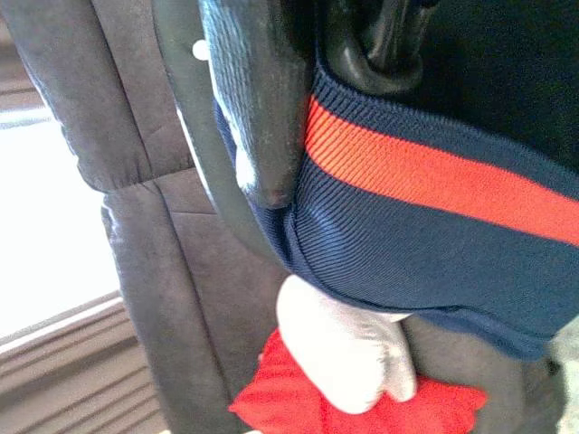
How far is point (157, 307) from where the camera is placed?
38.62 inches

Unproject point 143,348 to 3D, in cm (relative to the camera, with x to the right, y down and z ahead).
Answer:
(-40.4, 35.7, 100.8)

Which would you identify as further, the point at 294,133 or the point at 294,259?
the point at 294,259

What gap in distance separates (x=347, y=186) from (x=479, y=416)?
0.72 metres

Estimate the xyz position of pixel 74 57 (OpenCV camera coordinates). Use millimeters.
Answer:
(-537, -411, 911)

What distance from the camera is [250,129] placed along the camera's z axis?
0.06m

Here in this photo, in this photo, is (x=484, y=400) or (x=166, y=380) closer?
(x=484, y=400)

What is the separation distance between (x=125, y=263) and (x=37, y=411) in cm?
56.4

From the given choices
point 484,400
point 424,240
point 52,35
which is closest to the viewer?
point 424,240

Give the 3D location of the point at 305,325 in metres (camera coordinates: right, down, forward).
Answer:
(0.031, 0.194, 0.669)

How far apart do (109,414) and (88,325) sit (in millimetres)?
297

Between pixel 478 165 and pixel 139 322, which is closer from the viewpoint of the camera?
pixel 478 165

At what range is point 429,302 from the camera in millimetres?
109

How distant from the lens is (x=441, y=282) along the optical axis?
101 mm

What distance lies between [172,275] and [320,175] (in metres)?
0.97

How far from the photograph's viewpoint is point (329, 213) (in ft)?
0.26

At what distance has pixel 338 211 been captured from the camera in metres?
0.08

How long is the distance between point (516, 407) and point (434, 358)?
0.16 meters

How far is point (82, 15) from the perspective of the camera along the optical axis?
900 millimetres

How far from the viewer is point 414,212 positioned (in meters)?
0.08

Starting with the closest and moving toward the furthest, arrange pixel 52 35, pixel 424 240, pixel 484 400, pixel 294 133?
pixel 294 133 → pixel 424 240 → pixel 484 400 → pixel 52 35

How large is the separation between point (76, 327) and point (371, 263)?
130.6 cm

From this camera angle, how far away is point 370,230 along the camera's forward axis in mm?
81
